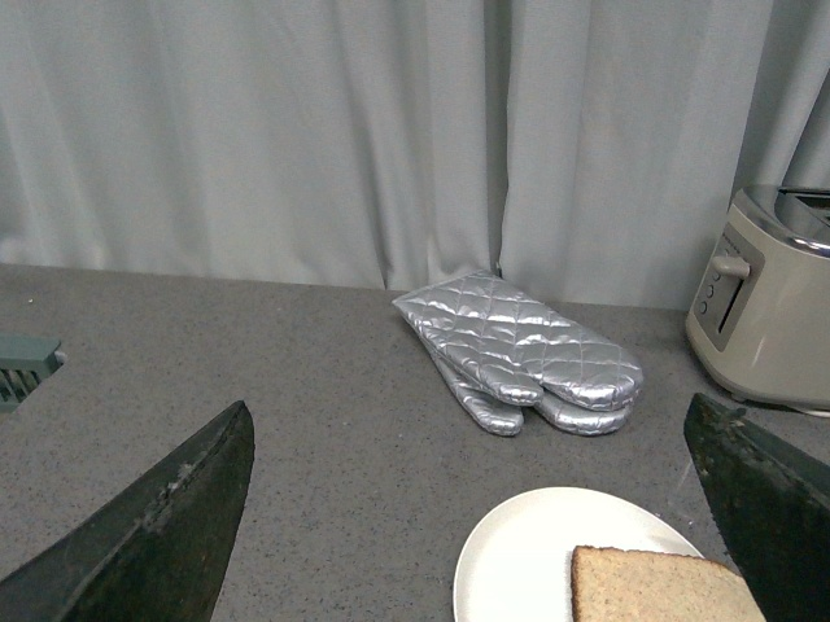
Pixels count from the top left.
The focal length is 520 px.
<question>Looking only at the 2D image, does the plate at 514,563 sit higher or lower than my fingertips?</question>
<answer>lower</answer>
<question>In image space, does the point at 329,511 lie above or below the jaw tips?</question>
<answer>below</answer>
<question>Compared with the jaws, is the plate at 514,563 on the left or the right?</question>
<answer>right</answer>
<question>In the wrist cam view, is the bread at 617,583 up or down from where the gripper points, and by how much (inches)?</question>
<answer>down: 11 inches</answer>
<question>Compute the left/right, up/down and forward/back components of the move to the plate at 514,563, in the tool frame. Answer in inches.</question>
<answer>right: 2 inches, down: 11 inches, forward: 6 inches</answer>
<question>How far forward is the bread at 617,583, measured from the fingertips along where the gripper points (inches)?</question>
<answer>5 inches</answer>
